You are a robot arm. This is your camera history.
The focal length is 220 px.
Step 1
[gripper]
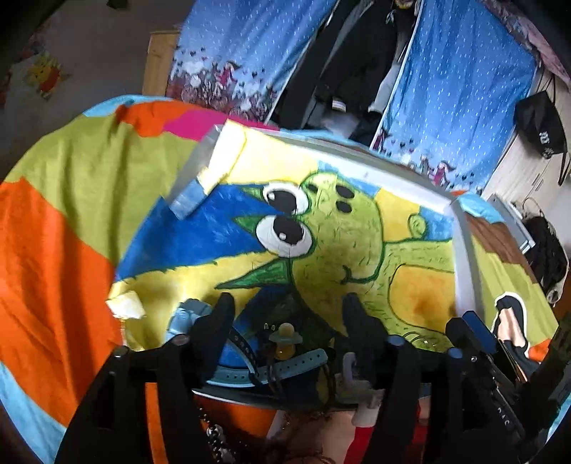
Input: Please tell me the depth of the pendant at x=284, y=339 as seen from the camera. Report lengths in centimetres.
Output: 14.9 cm
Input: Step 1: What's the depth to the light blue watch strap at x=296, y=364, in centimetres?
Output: 13.7 cm
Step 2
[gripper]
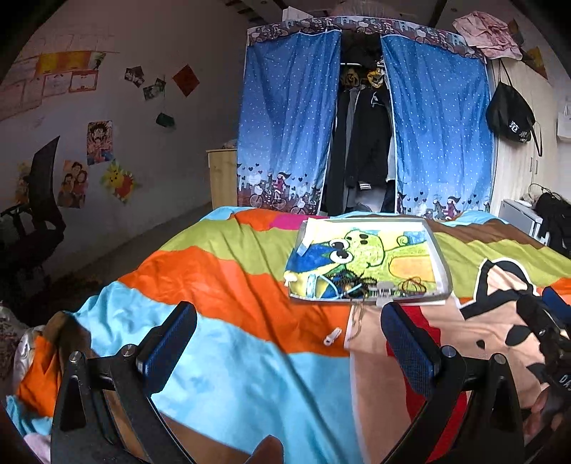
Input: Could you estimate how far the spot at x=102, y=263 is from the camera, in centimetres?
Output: 134.4 cm
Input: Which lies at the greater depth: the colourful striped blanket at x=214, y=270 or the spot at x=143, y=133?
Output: the spot at x=143, y=133
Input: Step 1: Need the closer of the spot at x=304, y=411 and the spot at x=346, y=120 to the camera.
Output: the spot at x=304, y=411
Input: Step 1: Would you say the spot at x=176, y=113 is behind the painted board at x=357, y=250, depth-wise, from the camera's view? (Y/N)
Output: Y
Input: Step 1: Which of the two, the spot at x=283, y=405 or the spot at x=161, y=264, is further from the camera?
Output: the spot at x=161, y=264
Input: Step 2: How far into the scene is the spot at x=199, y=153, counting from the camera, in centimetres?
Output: 232.8 cm
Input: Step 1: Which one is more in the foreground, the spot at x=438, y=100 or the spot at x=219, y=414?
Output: the spot at x=219, y=414
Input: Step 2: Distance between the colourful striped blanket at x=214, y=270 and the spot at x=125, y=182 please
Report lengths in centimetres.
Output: 175.8 cm
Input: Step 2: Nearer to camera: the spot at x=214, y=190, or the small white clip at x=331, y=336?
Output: the small white clip at x=331, y=336
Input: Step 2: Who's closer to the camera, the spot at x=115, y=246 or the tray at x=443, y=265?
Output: the tray at x=443, y=265
